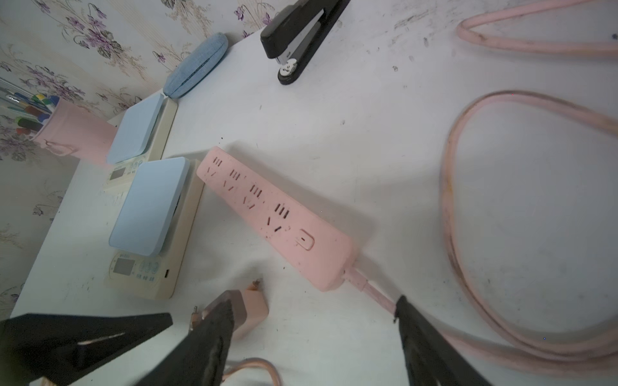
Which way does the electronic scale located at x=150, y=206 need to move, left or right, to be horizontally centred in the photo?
Right.

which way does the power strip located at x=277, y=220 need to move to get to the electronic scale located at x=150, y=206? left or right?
Left.

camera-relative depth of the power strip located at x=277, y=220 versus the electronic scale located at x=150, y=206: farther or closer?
Closer.

